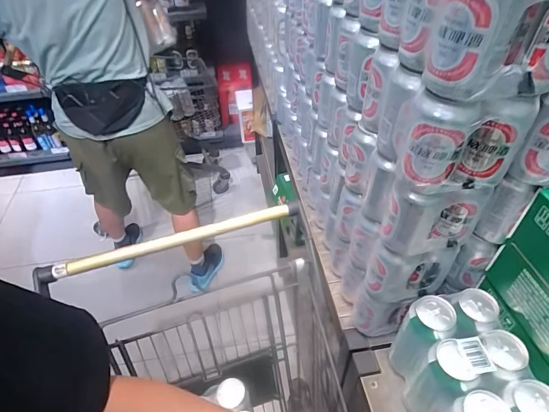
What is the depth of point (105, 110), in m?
1.07
